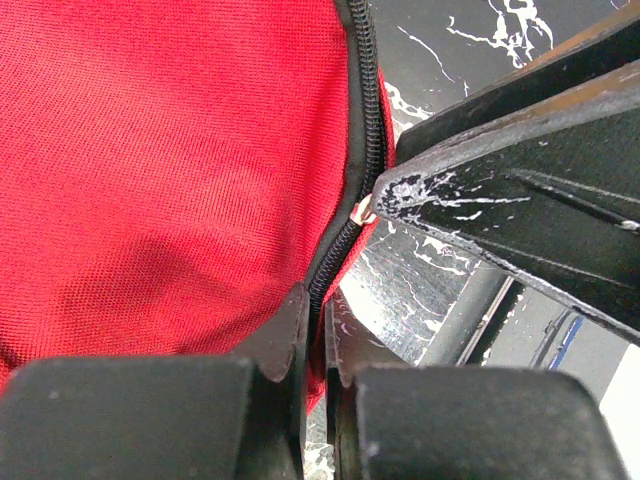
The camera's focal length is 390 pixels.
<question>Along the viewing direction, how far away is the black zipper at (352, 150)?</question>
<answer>About 12.6 cm.</answer>
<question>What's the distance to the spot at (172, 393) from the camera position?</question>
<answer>About 3.5 cm.</answer>
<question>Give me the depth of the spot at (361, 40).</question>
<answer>About 11.8 cm.</answer>
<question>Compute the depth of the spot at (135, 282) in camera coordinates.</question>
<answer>About 14.1 cm.</answer>
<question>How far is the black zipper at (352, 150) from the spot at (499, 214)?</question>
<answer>About 5.0 cm.</answer>
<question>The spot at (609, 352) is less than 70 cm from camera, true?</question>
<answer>Yes.</answer>
